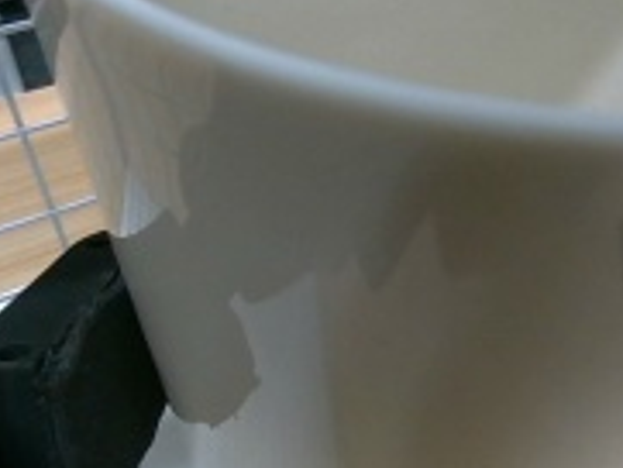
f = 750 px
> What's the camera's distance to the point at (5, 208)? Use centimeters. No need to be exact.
27 cm.
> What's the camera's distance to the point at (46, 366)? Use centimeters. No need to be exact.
7 cm.
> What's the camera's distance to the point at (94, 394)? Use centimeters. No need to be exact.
8 cm.
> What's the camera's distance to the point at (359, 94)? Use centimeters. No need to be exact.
4 cm.
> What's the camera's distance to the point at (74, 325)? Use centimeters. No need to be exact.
8 cm.
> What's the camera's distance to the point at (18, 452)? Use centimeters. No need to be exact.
7 cm.
